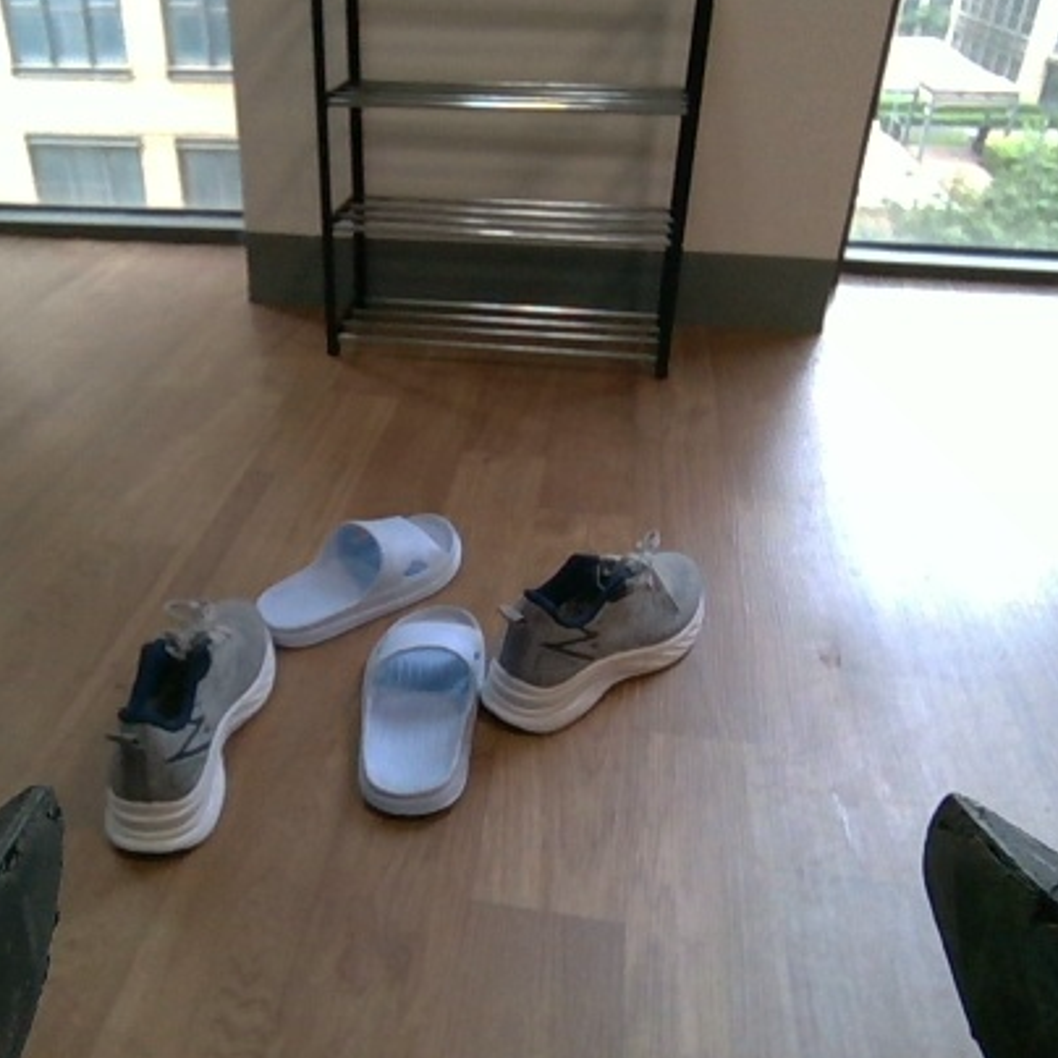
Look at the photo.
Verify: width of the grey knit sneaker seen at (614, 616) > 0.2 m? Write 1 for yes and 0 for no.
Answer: 0
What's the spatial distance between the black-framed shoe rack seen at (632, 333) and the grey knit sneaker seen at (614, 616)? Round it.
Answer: 0.9 m
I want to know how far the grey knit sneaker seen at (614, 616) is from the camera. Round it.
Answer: 0.8 m
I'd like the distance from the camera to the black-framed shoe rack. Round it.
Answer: 1.6 m
